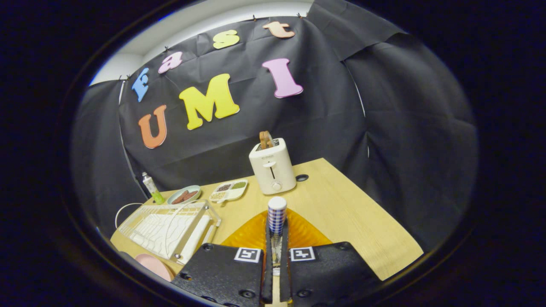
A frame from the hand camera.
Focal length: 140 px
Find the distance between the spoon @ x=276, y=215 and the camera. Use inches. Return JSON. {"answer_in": 3.6}
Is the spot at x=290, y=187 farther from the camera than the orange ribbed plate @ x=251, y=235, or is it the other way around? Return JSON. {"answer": "spot at x=290, y=187"}
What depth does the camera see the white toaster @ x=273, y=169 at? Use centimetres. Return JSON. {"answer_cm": 41.6}
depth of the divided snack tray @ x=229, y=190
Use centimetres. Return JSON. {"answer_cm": 54.4}
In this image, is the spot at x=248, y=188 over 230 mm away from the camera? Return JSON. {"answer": true}
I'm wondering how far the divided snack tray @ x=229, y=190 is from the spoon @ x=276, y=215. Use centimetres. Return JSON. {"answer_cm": 50.8}
